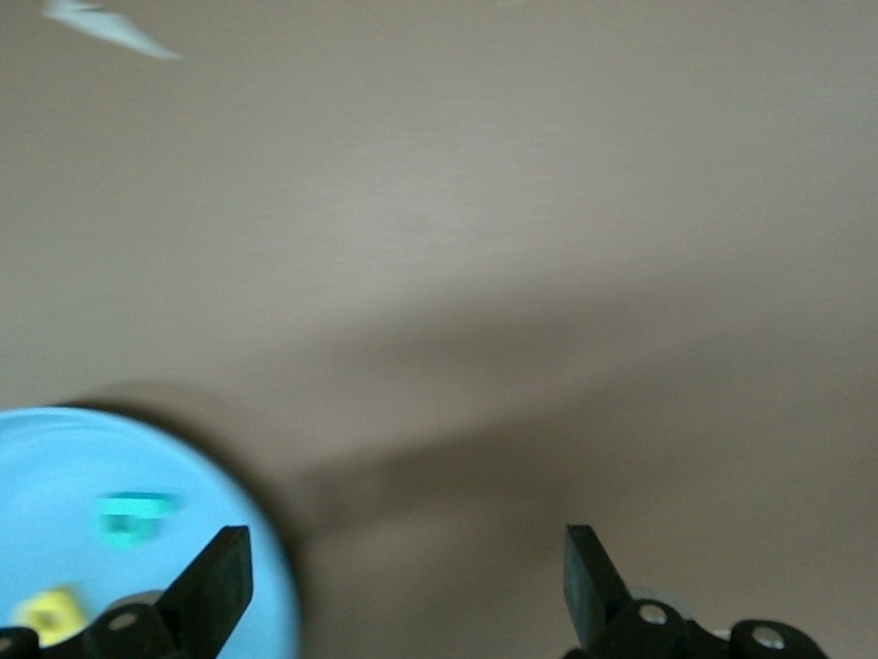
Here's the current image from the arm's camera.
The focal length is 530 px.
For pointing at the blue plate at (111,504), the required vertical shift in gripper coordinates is down.
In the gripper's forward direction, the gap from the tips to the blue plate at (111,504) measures 7.3 centimetres.
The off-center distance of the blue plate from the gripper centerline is 14.0 centimetres to the left.
